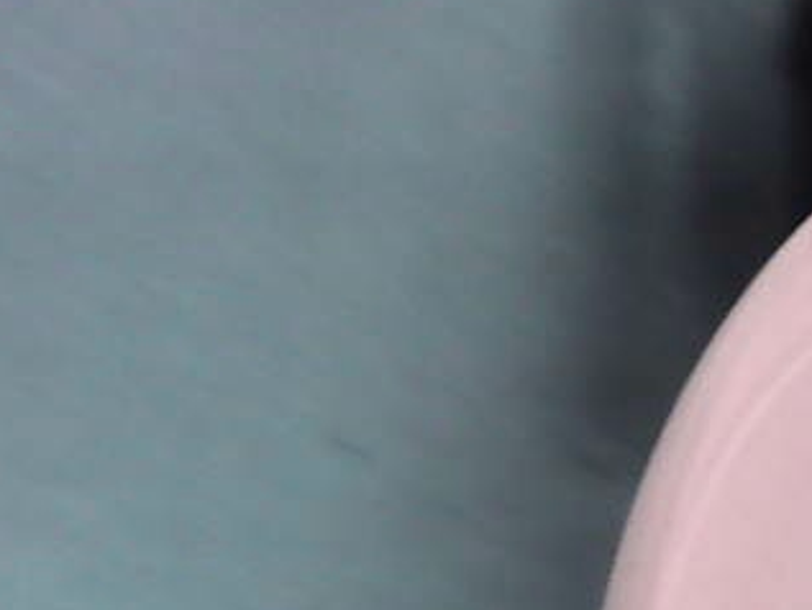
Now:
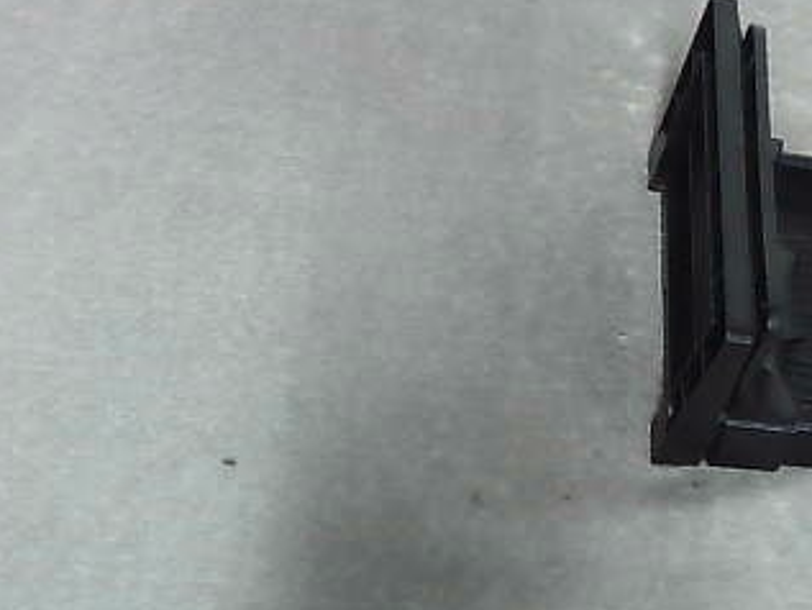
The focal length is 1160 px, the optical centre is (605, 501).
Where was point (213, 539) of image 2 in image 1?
[332, 532]
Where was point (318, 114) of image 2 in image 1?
[391, 42]
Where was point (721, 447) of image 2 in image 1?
out of view
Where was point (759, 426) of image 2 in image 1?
out of view
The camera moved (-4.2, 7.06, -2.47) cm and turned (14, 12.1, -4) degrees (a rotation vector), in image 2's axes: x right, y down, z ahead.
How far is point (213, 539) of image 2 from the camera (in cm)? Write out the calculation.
Match in image 1: (332, 532)
Lens distortion: small
Without the rotation = (332, 532) rotated by (-14, -12.1, 4) degrees = (26, 807)
Shift in y = 807 - 539 = 268 px
Pixels from centre = 807 - 501 = 306 px
Depth = (focal length * move down - pixels from centre * move ahead) / shift = (1160 * 7.06 - 306 * (-2.47)) / 268 = (8189.6 - (-755.82)) / 268 = 8945.42 / 268 = 33.4 cm
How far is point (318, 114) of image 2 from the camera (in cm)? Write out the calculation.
Match in image 1: (391, 42)
Lens distortion: small
Without the rotation = (391, 42) rotated by (-14, -12.1, 4) degrees = (170, 308)
Shift in y = 308 - 114 = 194 px
Pixels from centre = 308 - 501 = -193 px
Depth = (focal length * move down - pixels from centre * move ahead) / shift = (1160 * 7.06 - (-193) * (-2.47)) / 194 = (8189.6 - 476.71) / 194 = 7712.89 / 194 = 39.8 cm
